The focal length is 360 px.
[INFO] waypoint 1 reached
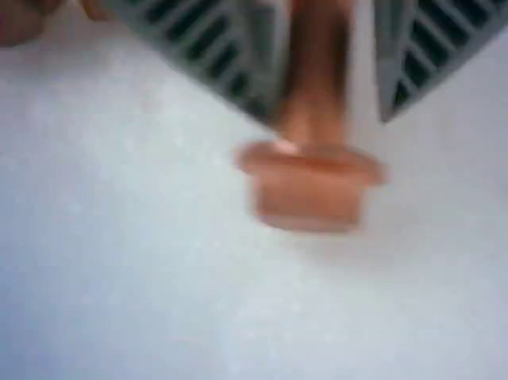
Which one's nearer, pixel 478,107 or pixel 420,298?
Pixel 478,107.
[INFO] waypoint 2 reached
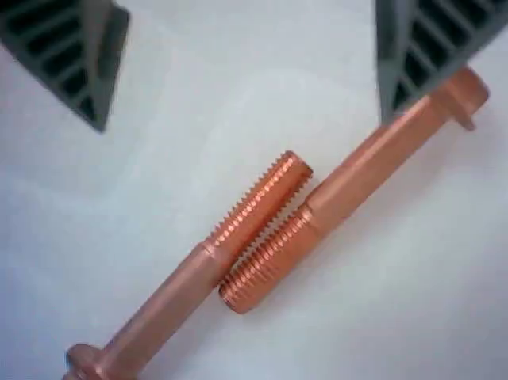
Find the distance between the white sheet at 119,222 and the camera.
19.3 cm.
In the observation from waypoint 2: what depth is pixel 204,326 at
20.0 cm.
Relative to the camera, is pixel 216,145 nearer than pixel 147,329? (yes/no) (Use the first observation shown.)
Yes.
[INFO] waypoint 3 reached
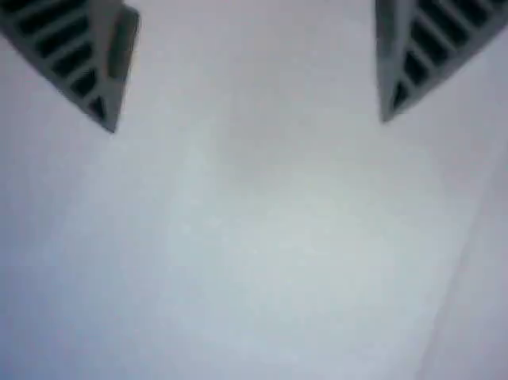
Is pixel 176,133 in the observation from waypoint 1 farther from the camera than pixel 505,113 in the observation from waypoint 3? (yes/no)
No.
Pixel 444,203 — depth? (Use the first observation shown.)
14.7 cm.
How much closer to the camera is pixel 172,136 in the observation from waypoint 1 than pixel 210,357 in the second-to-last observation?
4.9 cm.
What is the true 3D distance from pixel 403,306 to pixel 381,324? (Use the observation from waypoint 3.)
1.3 cm.
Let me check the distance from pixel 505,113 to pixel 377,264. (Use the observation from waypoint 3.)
10.3 cm.
